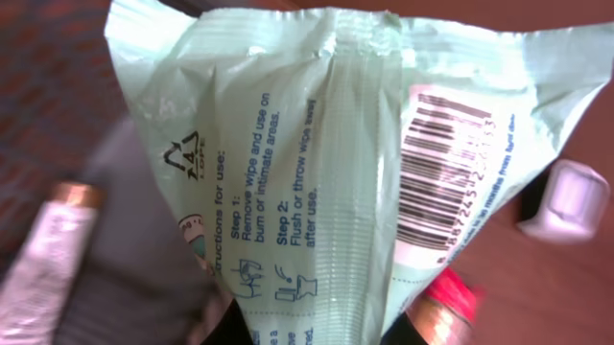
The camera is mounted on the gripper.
1. How much farther off is the spot at (574, 235) than the spot at (97, 248)?
13.8 cm
2. Which is closer: the spot at (560, 255), the spot at (12, 108)?
the spot at (12, 108)
3. I want to know how far the spot at (98, 144) is from the camera.
40.8 cm
4. Is it the case that the spot at (69, 85) is closer to the camera than the spot at (578, 311)? Write 1 for yes and 0 for no.
1
5. How far does the spot at (97, 248) sit from the spot at (574, 235)?
73.7 cm
6. Using depth, how far is the spot at (98, 144) from the spot at (69, 85)?
10.6 cm
